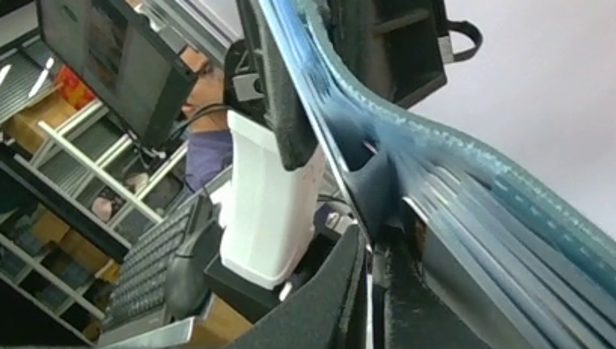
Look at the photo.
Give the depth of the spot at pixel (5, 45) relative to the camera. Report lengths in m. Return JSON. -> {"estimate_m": 4.58}
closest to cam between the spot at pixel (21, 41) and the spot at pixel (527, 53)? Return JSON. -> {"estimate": "spot at pixel (527, 53)"}
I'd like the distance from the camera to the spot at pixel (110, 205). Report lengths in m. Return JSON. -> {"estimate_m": 4.49}
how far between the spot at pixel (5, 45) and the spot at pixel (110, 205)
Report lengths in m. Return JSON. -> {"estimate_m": 1.27}
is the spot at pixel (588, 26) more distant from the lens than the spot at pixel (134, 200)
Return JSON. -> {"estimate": false}
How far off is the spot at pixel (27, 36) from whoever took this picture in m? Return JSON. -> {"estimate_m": 4.67}
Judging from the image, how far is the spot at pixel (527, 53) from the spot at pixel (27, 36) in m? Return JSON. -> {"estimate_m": 4.62}
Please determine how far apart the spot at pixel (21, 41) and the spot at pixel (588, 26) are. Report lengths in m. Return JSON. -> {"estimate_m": 4.68}
